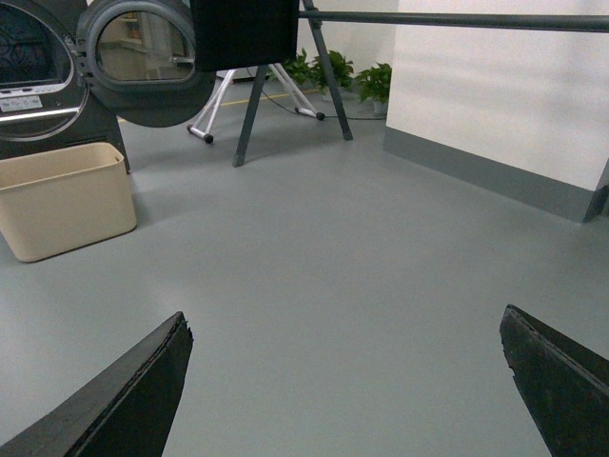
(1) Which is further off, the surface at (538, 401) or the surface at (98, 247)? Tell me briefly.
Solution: Probably the surface at (98, 247).
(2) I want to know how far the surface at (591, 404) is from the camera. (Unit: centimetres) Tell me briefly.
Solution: Approximately 7.2 cm.
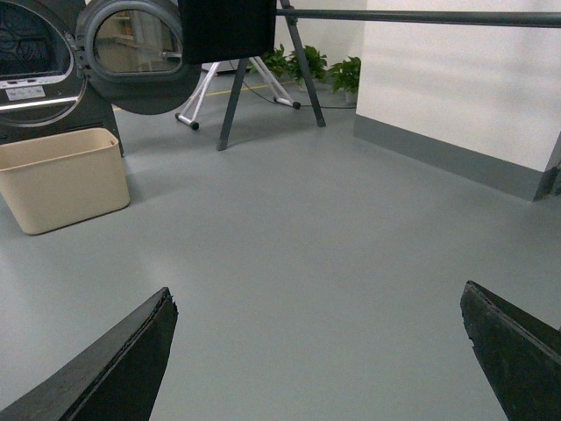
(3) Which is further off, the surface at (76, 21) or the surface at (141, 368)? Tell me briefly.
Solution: Probably the surface at (76, 21).
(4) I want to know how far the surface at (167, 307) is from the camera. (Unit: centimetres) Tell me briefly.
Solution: Approximately 9.2 cm.
